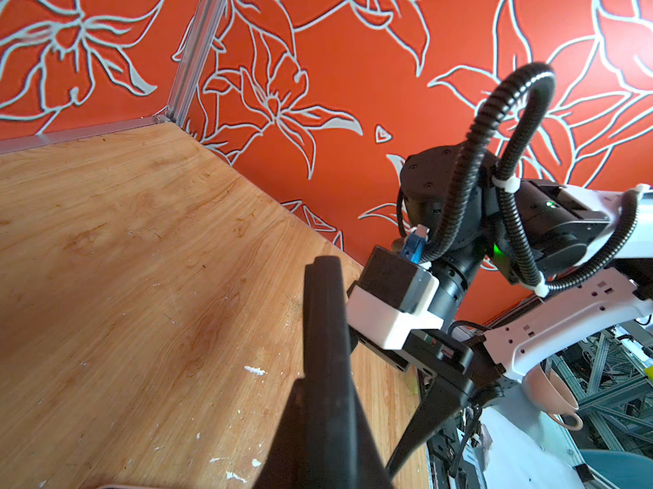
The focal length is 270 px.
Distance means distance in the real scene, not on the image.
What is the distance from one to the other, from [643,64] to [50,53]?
959 millimetres

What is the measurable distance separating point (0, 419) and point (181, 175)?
395 millimetres

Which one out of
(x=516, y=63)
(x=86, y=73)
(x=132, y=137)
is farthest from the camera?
(x=516, y=63)

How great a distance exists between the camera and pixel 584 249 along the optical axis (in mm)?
230

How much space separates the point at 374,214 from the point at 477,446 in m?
0.486

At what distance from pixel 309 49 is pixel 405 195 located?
0.512 metres

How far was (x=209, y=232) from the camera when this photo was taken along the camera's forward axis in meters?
0.461

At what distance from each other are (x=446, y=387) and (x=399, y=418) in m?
0.313

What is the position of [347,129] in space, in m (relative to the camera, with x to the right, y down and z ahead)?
(0.050, -0.251, 0.633)

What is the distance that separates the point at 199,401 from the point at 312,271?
11.20 inches

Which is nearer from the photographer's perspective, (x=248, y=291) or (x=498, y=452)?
(x=248, y=291)

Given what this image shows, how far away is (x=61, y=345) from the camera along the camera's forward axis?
0.831 feet

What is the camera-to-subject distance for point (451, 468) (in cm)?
44.4

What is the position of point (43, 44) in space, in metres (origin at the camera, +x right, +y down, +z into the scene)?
(-0.372, -0.245, 0.339)

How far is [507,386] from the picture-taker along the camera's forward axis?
0.451 meters

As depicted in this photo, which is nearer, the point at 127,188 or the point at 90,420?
the point at 90,420

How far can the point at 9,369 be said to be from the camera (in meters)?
0.224

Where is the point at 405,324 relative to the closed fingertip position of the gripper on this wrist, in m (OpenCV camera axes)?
(0.045, -0.009, 0.050)

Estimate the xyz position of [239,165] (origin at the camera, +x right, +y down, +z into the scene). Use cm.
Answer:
(-23.2, -19.7, 71.7)

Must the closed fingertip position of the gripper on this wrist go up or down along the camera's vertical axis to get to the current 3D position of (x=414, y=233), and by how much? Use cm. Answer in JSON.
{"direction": "up", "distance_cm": 5.5}

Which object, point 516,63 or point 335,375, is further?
point 516,63

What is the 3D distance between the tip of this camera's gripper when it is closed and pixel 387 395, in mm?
429

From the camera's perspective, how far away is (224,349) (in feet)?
1.143

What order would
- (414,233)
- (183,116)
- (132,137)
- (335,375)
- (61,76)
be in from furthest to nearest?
(183,116) > (132,137) > (61,76) > (414,233) > (335,375)

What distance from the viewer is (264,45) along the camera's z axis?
1.902ft

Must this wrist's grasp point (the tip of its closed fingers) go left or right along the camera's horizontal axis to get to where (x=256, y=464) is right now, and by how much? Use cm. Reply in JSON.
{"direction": "left", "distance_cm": 6.9}

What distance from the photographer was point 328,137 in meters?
0.648
